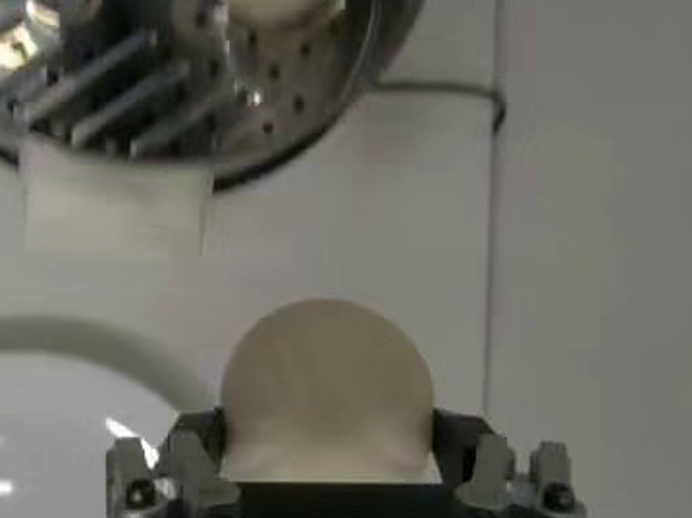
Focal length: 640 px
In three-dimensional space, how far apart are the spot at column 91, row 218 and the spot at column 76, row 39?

about 11.8 centimeters

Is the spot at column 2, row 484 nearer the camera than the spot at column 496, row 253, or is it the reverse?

the spot at column 2, row 484

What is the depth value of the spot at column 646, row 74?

about 65.2 centimeters

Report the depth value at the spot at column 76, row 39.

about 33.7 centimeters

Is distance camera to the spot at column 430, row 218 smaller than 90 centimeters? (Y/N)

Y

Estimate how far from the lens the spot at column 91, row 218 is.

about 28.3 centimeters

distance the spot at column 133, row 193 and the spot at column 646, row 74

about 55.4 centimeters

